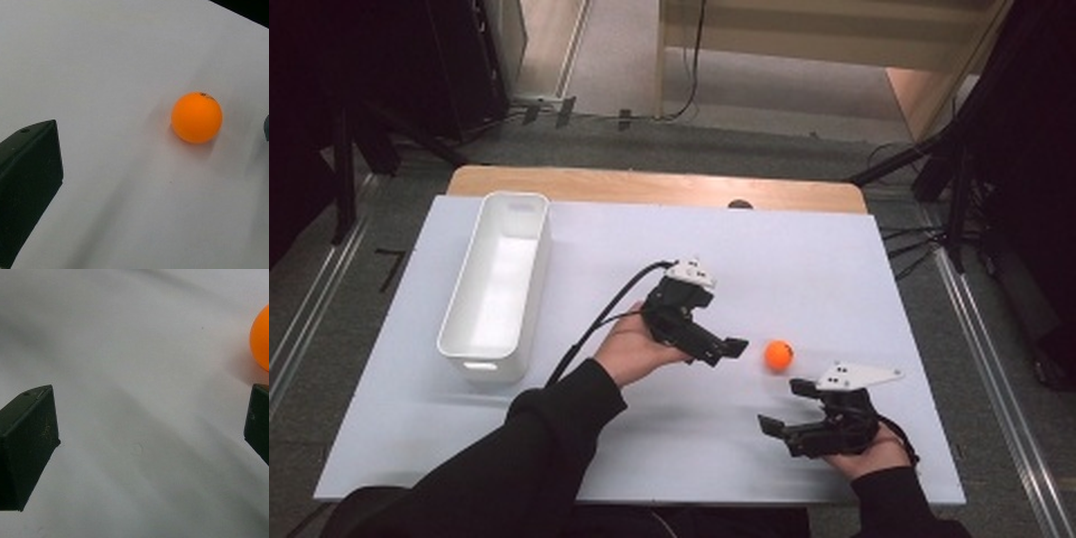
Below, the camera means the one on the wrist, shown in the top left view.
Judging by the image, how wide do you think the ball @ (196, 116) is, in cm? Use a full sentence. The true width of the ball @ (196, 116) is 3.8 centimetres.
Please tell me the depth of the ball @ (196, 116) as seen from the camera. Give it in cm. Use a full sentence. The distance between the lens and the ball @ (196, 116) is 19.0 centimetres.
